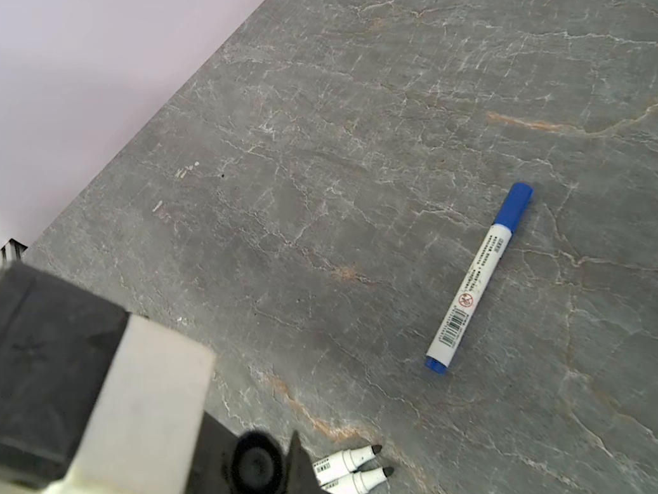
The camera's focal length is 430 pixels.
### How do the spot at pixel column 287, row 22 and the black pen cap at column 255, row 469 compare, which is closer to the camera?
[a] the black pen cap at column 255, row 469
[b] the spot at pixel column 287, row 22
[a] the black pen cap at column 255, row 469

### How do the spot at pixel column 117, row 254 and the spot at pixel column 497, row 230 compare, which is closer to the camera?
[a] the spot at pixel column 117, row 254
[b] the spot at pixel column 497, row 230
[b] the spot at pixel column 497, row 230

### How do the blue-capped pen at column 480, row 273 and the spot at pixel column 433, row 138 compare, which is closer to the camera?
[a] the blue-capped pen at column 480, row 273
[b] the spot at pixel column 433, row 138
[a] the blue-capped pen at column 480, row 273

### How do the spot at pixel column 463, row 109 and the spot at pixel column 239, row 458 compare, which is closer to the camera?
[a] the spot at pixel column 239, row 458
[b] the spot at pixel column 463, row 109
[a] the spot at pixel column 239, row 458

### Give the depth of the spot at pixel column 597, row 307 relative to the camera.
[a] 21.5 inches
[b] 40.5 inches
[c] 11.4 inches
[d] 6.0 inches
[c] 11.4 inches

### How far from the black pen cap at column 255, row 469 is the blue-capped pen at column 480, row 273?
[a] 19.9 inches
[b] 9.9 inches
[b] 9.9 inches

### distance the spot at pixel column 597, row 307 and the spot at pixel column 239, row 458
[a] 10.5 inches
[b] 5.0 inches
[a] 10.5 inches

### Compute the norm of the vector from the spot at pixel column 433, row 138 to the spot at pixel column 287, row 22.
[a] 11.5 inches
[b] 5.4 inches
[a] 11.5 inches

